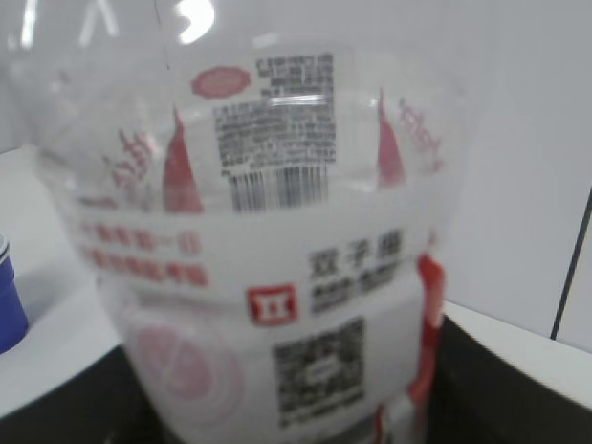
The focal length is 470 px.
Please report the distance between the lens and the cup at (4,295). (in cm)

About 38.0 centimeters.

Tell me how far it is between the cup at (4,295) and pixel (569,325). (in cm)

roughly 43.7 centimeters

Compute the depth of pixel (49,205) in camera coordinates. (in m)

Around 0.614 meters.

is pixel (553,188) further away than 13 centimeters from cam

Yes

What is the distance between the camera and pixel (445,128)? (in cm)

Pixel (445,128) sits about 32.5 centimeters away.

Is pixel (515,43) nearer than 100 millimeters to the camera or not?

No

